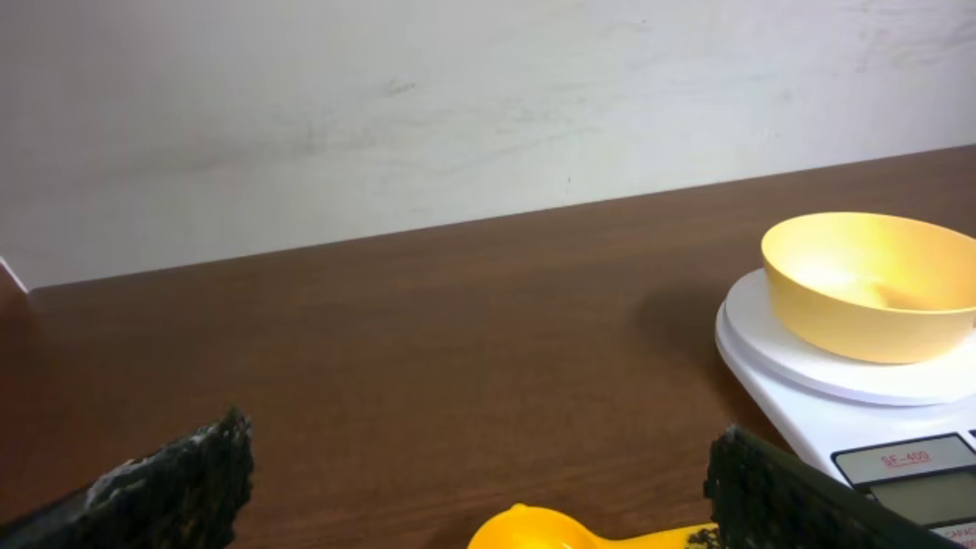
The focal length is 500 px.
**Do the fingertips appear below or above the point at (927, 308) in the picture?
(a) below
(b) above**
a

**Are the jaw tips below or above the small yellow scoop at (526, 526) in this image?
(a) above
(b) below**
a

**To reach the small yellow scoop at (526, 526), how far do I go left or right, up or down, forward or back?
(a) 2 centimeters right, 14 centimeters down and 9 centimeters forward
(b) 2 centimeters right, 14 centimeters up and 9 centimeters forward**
a

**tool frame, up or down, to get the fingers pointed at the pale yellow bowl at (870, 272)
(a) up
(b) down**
b

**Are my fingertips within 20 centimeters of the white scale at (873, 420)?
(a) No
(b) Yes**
a

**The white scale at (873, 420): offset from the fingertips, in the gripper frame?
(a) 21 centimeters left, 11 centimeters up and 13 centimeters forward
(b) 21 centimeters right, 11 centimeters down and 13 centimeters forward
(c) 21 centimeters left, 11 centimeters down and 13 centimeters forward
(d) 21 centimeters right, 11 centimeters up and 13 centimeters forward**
b

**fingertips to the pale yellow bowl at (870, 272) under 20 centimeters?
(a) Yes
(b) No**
b

